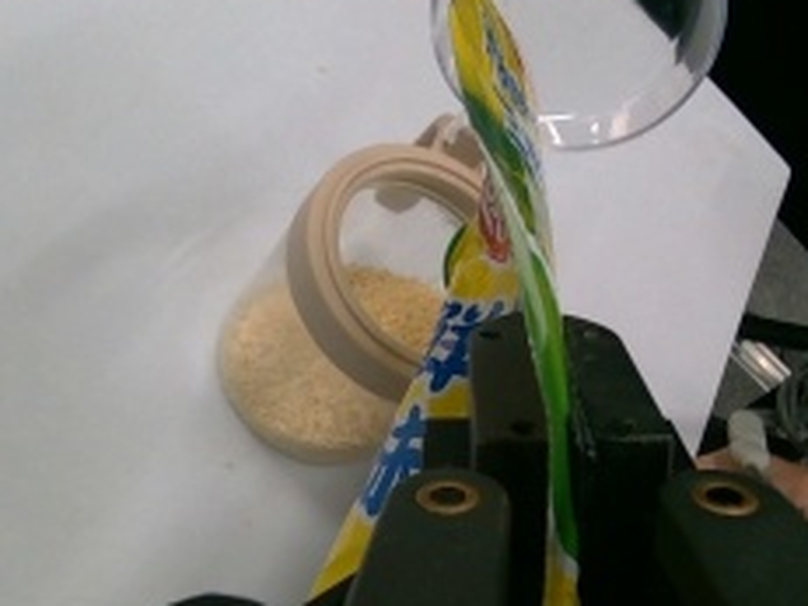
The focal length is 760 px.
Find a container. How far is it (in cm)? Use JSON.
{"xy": [330, 324], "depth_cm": 20.2}
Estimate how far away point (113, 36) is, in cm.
29.6
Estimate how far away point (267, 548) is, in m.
0.262
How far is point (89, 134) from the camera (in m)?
0.277
